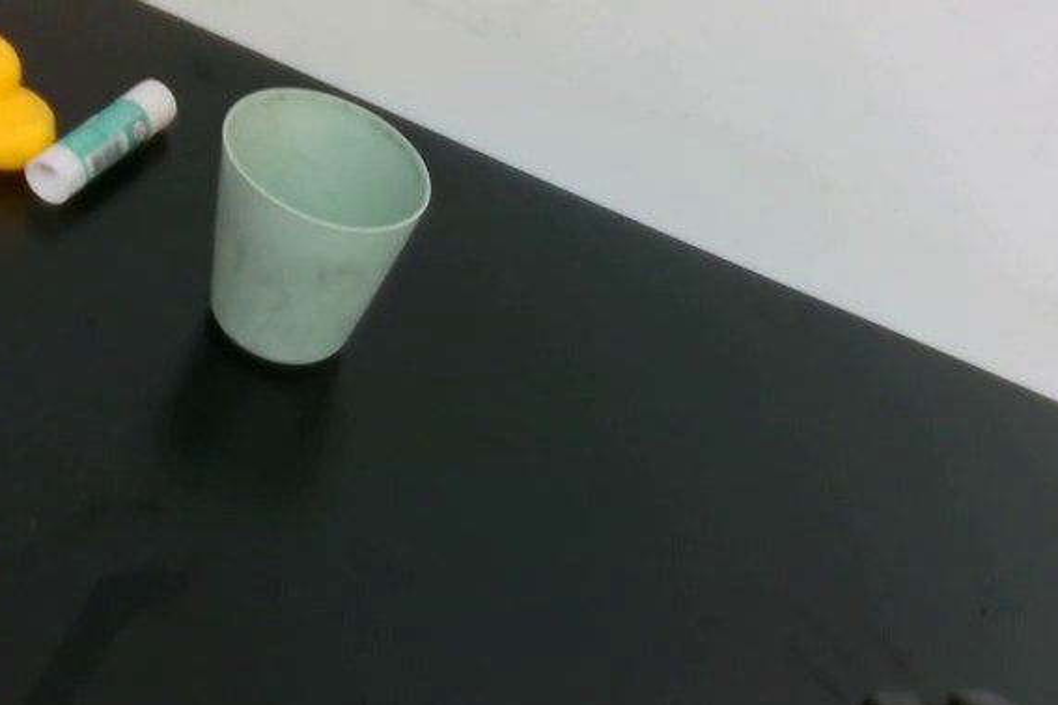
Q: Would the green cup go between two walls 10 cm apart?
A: yep
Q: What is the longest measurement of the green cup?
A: 10.6 cm
